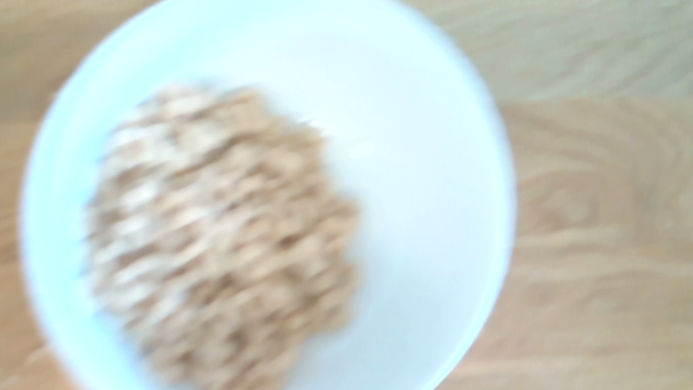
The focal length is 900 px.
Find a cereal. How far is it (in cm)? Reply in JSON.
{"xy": [220, 236], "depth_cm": 31.8}
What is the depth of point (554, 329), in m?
0.333
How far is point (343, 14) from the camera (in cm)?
29.8
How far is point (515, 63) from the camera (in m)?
0.344
